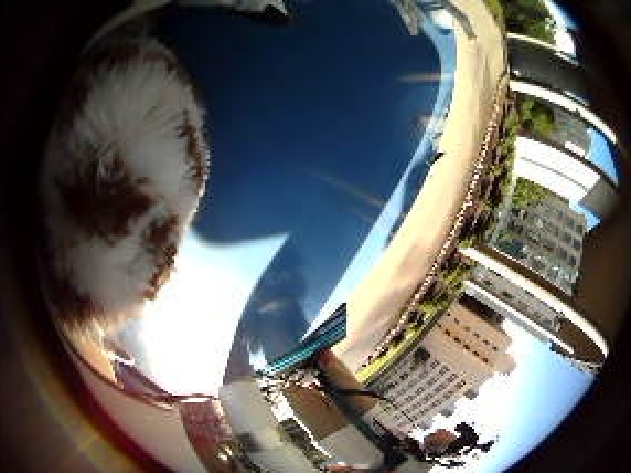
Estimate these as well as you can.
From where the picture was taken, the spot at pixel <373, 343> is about 374.4 centimeters away.
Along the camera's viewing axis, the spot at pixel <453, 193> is 208.2 centimeters out.
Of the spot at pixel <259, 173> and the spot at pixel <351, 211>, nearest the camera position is the spot at pixel <259, 173>.
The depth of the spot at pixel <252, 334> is 15.6 centimeters.
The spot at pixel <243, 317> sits 13.6 centimeters from the camera.
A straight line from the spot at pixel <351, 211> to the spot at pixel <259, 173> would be 8.1 centimeters long.
